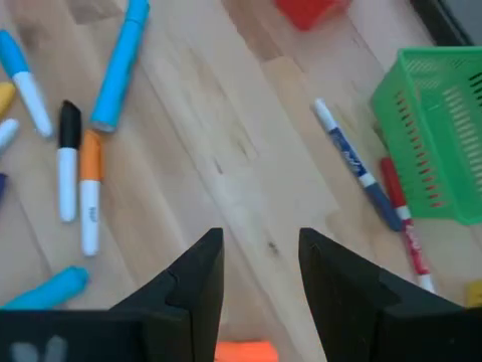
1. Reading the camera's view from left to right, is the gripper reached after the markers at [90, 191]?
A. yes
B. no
A.
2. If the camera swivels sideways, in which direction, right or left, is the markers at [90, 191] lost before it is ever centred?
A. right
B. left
A.
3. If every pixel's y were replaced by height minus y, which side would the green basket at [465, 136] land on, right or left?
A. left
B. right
B.
